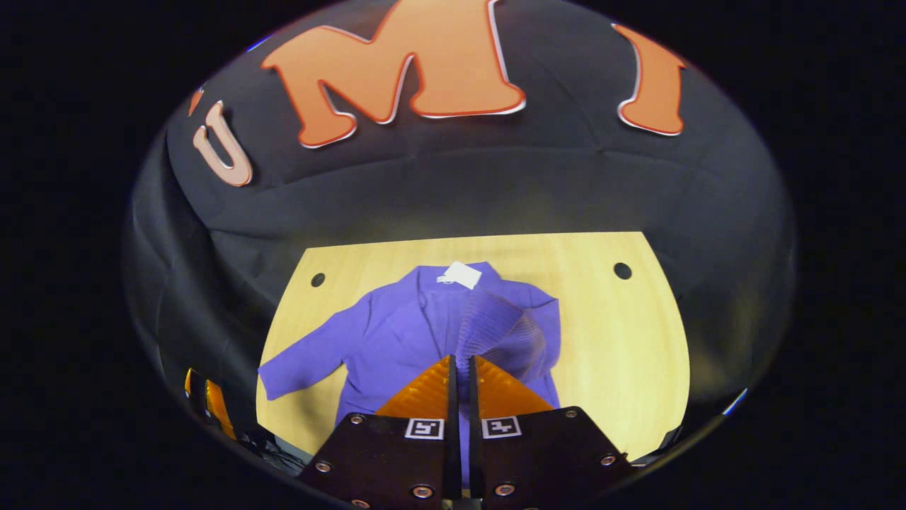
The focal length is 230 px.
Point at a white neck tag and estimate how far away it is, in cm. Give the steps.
Position in the image: (459, 275)
Opposite edges: (445, 271), (479, 278)
Apparent size = √((479 − 445)² + (278 − 271)²) = 35 px
Physical size ≈ 7.9 cm
Depth = focal length × physical size ÷ apparent size = 230 × 7.9 ÷ 35 = 51.9 cm
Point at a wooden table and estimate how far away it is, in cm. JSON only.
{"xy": [616, 340], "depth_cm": 35.2}
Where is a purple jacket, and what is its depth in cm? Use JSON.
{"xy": [396, 333], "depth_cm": 42.1}
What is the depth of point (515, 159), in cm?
32.1
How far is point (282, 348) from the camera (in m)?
0.430
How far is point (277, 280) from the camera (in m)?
0.663
